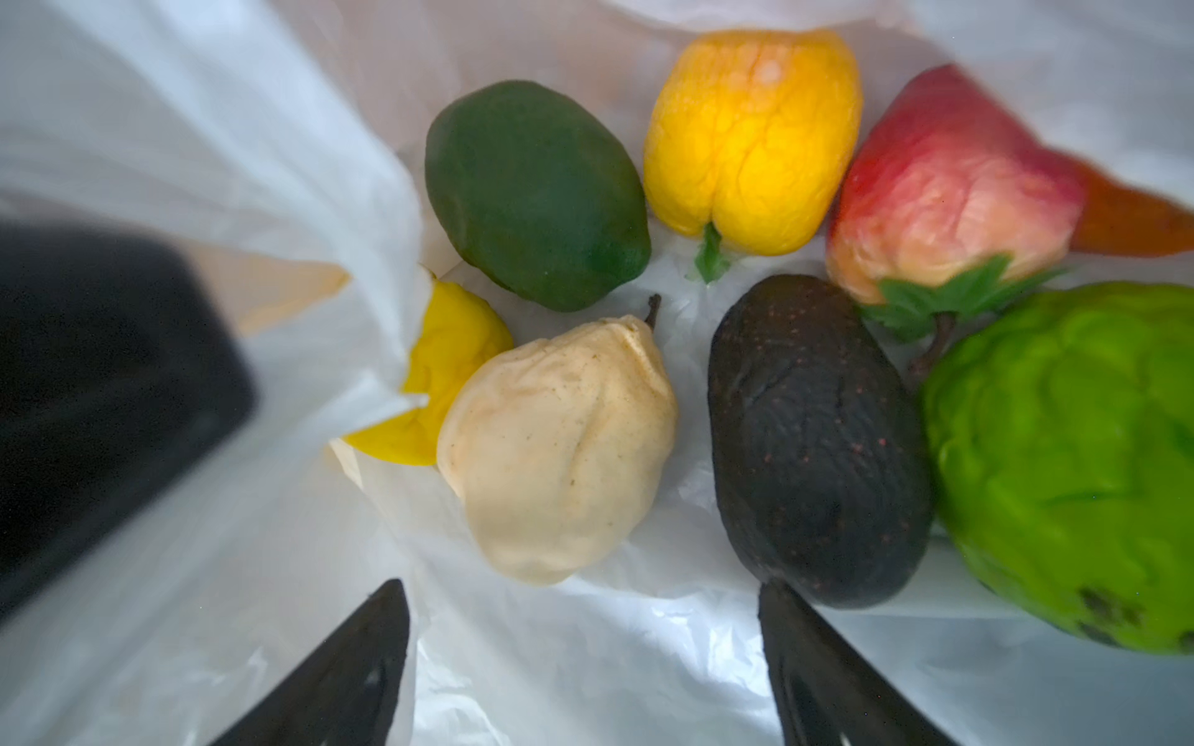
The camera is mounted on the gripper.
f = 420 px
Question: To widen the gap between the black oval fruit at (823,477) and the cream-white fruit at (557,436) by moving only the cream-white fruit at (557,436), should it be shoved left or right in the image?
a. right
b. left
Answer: b

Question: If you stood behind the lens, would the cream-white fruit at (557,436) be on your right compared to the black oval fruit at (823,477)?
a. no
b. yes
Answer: a

